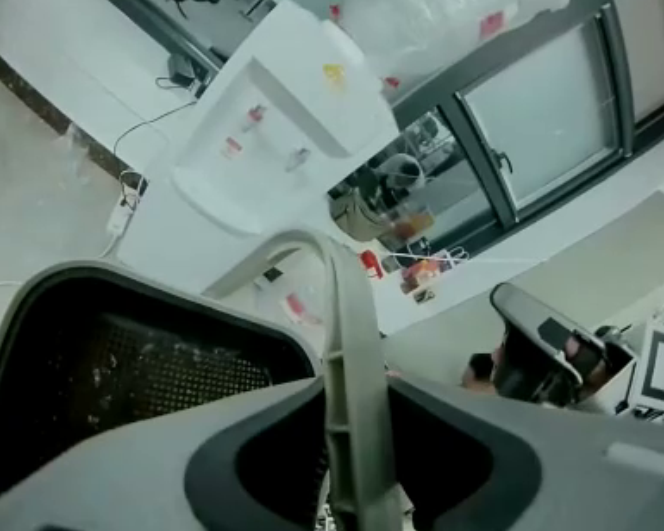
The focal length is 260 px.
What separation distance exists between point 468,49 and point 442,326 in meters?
1.324

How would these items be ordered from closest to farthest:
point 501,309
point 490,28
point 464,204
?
point 501,309 → point 490,28 → point 464,204

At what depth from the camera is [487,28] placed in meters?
0.313

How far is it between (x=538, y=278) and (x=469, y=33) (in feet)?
3.950

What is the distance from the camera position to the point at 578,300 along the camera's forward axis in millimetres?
880

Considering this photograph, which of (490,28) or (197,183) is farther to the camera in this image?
(197,183)

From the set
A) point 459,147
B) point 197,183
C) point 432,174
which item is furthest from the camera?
point 432,174

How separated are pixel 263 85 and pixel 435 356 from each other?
1.413 metres

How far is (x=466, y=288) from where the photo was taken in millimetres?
1345

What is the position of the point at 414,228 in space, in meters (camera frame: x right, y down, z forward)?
(0.544, -0.244, 1.638)

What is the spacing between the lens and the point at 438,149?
1.161 m

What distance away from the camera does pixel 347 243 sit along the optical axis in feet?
3.760

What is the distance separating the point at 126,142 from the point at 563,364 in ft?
3.741

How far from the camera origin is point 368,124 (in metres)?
0.417

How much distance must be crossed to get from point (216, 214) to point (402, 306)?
44.31 inches

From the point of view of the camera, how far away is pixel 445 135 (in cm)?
108.6

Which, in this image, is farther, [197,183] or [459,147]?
[459,147]

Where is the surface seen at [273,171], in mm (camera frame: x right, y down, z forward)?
(-126, -197, 524)

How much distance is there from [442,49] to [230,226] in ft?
1.854

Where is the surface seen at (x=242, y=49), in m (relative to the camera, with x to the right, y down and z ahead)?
(-0.151, -0.340, 0.329)

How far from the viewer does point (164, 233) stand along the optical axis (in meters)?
0.623

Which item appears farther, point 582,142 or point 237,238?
point 582,142

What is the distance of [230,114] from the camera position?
1.401 feet
